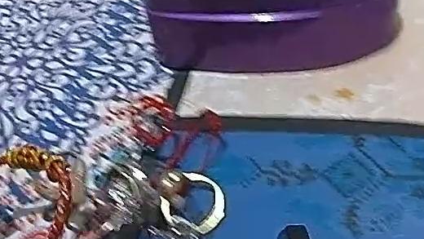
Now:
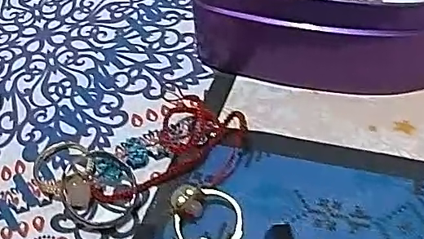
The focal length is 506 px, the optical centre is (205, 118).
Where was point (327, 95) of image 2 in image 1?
[272, 75]
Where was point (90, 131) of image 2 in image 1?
[68, 135]
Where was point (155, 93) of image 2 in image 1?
[122, 96]
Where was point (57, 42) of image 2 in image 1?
[34, 65]
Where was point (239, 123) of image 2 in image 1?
[197, 111]
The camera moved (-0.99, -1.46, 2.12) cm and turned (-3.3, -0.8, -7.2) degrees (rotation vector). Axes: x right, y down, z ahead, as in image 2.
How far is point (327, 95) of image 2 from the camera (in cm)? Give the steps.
Match in image 1: (272, 75)
Lens distortion: small
With the camera's turn undone = (272, 75) rotated by (3.3, 0.8, 7.2) degrees = (286, 55)
Shift in x = 286 - 327 = -41 px
Pixels from centre = 286 - 205 = 81 px
Depth = (focal length * move right - pixels from centre * move ahead) / shift = (506 * (-0.99) - 81 * 2.12) / (-41) = (-500.94 - 171.72) / (-41) = -672.66 / (-41) = 16.4 cm
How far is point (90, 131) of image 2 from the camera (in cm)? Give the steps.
Match in image 1: (68, 135)
Lens distortion: small
With the camera's turn undone = (68, 135) rotated by (3.3, 0.8, 7.2) degrees = (76, 89)
Shift in y = 89 - 131 = -42 px
Pixels from centre = 89 - 118 = -29 px
Depth = (focal length * move down - pixels from centre * move ahead) / shift = (506 * (-1.46) - (-29) * 2.12) / (-42) = (-738.76 - (-61.48)) / (-42) = -677.28 / (-42) = 16.1 cm
